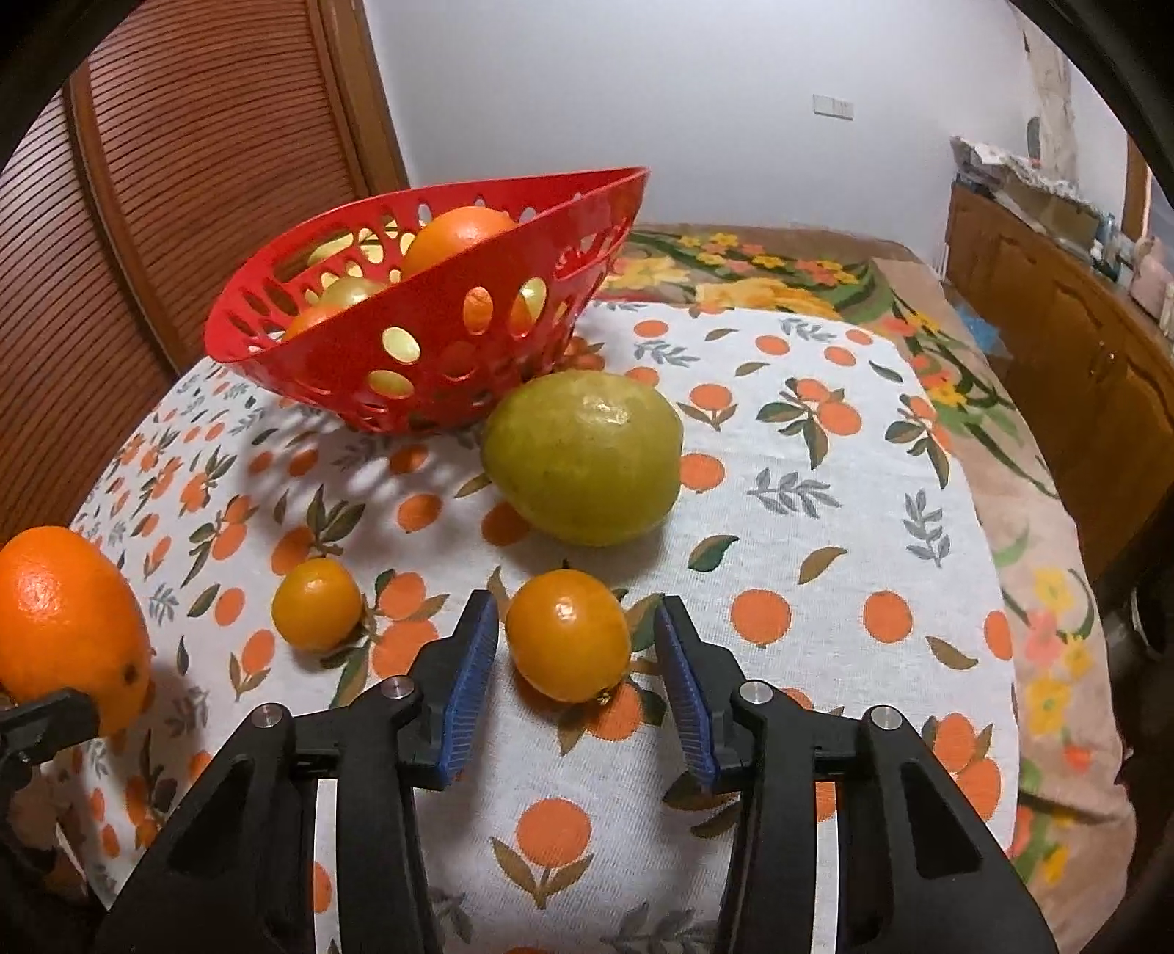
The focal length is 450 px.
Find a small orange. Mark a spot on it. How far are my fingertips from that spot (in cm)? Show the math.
Where the fingertips would meet: pixel (578, 611), depth ≈ 12.9 cm
Small orange: pixel (566, 635), depth ≈ 11.2 cm
Ahead = object depth - fingertip depth = 11.2 - 12.9 = -1.7 cm
Right of the fingertips ≈ -0.3 cm
Down from the fingertips ≈ 0.2 cm
Total distance = √(ahead² + right² + down²) = √((-1.7)² + (-0.3)² + 0.2²) = 1.7 cm
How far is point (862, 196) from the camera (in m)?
1.354
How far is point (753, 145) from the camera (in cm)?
136.9
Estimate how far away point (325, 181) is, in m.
0.841
